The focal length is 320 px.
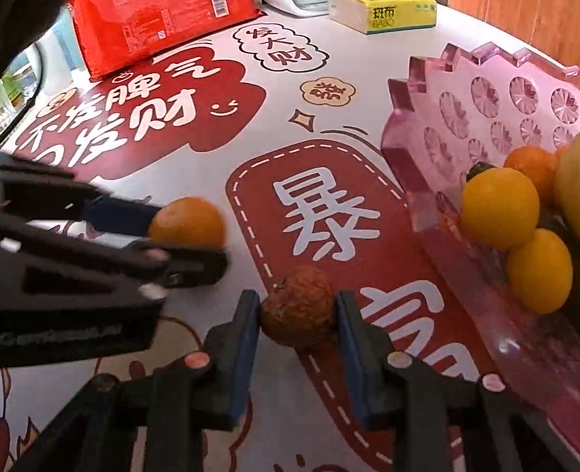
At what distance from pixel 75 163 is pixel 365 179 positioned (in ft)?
0.831

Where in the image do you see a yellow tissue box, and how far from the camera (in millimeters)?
(382, 10), 323 millimeters

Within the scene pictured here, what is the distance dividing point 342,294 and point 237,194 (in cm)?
10.6

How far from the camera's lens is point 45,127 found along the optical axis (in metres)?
0.308

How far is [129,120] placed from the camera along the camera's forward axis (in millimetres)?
272

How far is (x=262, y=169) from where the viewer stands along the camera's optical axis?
0.206 m

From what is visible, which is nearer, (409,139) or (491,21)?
(409,139)

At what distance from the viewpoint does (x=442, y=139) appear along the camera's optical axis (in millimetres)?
143

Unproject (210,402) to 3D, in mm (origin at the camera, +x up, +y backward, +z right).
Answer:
(-42, -71, -20)

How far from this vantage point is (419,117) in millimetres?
129

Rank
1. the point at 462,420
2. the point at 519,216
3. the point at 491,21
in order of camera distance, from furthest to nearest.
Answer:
the point at 491,21, the point at 519,216, the point at 462,420

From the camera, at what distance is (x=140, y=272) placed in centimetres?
9.6

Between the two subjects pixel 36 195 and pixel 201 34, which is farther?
pixel 201 34

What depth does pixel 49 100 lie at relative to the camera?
0.368 meters

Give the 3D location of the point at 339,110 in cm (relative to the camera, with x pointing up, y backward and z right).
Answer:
(9.9, -24.0, 3.9)

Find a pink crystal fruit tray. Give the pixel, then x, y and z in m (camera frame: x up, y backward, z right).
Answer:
[442, 101], at (0.073, -0.150, 0.084)

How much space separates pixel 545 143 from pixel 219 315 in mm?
243

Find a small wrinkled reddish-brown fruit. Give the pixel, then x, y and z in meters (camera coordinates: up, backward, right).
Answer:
(298, 312), at (-0.026, -0.108, 0.003)

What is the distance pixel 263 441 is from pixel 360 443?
3.9 cm

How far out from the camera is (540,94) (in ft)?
0.545
